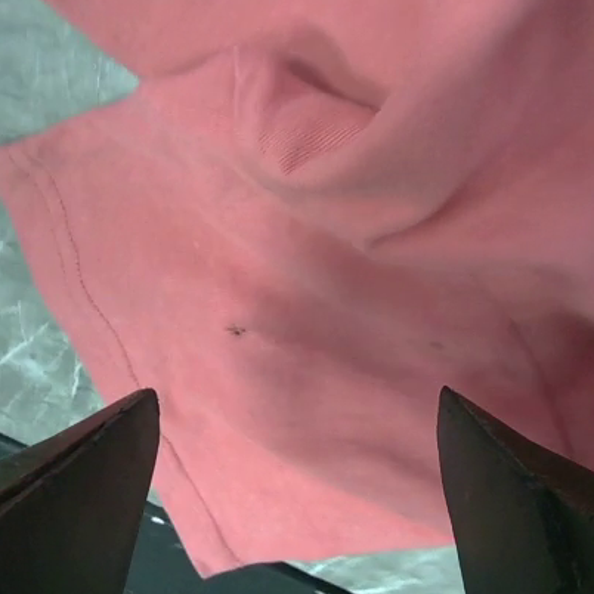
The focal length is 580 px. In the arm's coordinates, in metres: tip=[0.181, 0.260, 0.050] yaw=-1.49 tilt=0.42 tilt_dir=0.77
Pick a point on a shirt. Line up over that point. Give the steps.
Shirt: pixel (319, 321)
Going straight down, the gripper lands at: (331, 335)
Error right in the image: about -0.004 m
Error up in the image: about 0.004 m
Image right, in the arm's axes = (cos(yaw), sin(yaw)) = (cos(-1.49), sin(-1.49)) = (0.081, -0.997)
Image up, in the arm's axes = (-sin(yaw), cos(yaw)) = (0.997, 0.081)
Move = error right * image right + error up * image up = -0.004 * (0.081, -0.997) + 0.004 * (0.997, 0.081) = (0.004, 0.004) m
New position = tip + move = (0.181, 0.260) + (0.004, 0.004) = (0.185, 0.264) m
Length of the move = sqrt(0.004^2 + 0.004^2) = 0.006 m
Lined up already (within 0.02 m)? 0.006 < 0.02, so yes
